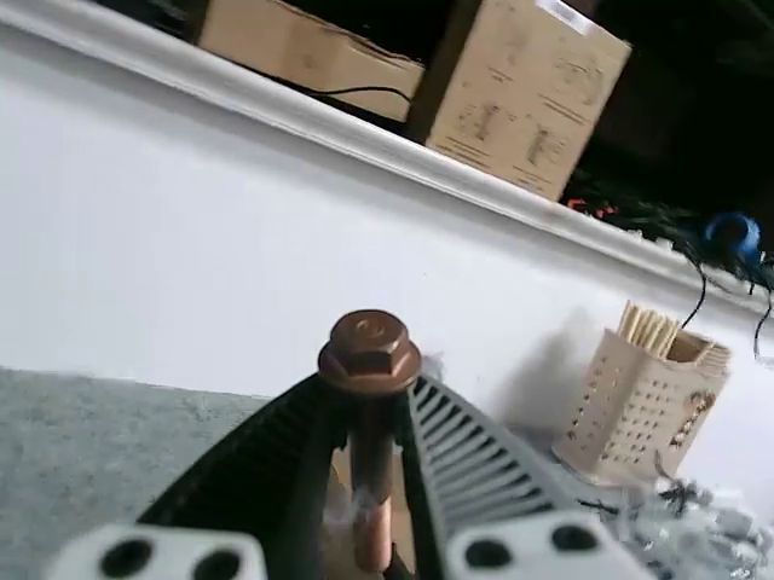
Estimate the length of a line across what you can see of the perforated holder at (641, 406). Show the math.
Real size ≈ 13.8 cm
Opposite edges: (586, 382), (696, 433)
Size in the image = √((696 − 586)² + (433 − 382)²) = 121 px
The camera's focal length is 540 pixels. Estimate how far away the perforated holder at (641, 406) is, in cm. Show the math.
Distance from the camera = focal length × real size ÷ size in the image = 540 × 13.8 ÷ 121 = 61.6 cm
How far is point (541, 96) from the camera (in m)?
0.55
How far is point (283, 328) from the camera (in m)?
0.50
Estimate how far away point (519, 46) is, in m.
0.53
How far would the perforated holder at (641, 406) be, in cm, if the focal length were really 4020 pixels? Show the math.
Distance from the camera = focal length × real size ÷ size in the image = 4020 × 13.8 ÷ 121 = 458.5 cm
